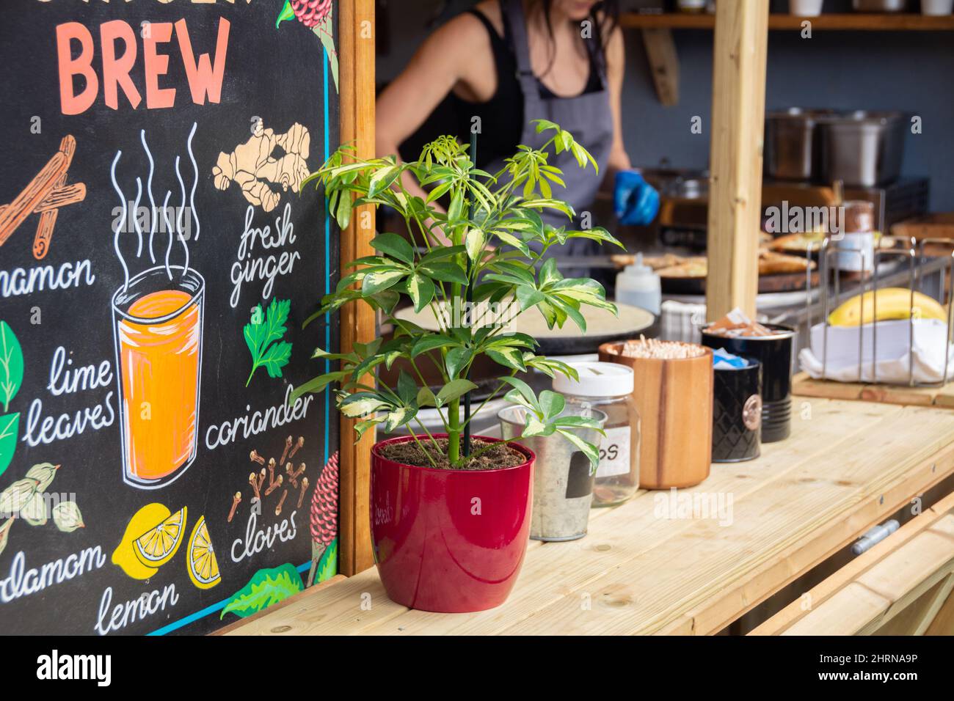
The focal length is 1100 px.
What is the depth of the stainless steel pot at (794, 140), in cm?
438.3
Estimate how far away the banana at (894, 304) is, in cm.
227.1
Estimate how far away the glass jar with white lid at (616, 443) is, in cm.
150.7
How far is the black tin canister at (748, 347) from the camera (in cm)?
183.5
